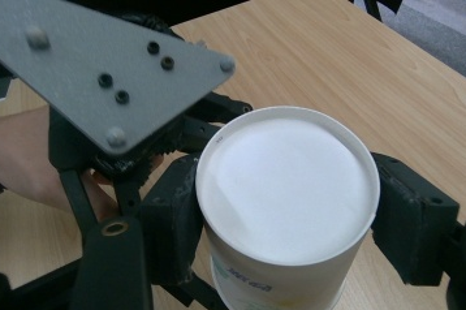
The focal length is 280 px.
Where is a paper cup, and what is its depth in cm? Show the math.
Pixel: (288, 181)
Opposite edges: (202, 209), (375, 209)
Size in the image = 375 - 202 = 173 px
Physical size ~ 4.6 cm
Distance from the camera = focal length * physical size / size in the image = 280 * 4.6 / 173 = 7.4 cm
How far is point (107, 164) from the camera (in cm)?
13.7
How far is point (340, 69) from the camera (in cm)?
39.5
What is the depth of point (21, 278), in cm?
25.6
